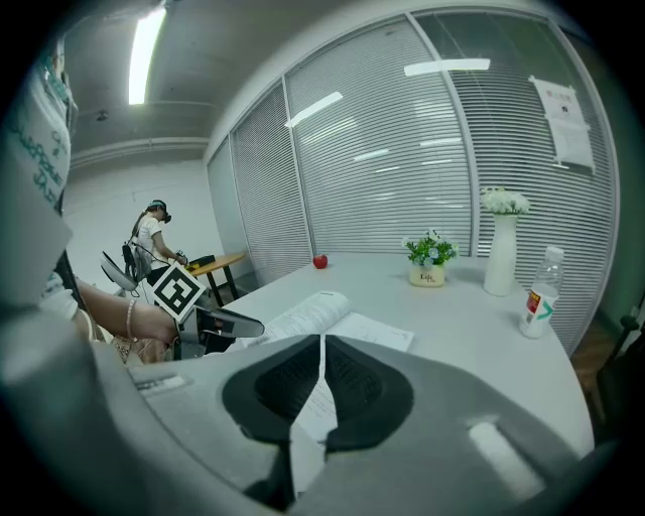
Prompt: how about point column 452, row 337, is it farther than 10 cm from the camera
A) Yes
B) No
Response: A

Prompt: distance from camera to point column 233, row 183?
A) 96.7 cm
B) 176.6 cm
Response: B

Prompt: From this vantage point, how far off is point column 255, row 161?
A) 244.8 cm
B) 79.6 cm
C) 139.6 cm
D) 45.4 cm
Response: C

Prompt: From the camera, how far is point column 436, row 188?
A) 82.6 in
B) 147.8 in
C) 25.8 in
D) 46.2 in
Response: C

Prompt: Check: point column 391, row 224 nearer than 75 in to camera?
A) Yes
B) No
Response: A

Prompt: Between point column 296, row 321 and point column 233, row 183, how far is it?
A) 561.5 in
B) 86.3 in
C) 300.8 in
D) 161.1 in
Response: B

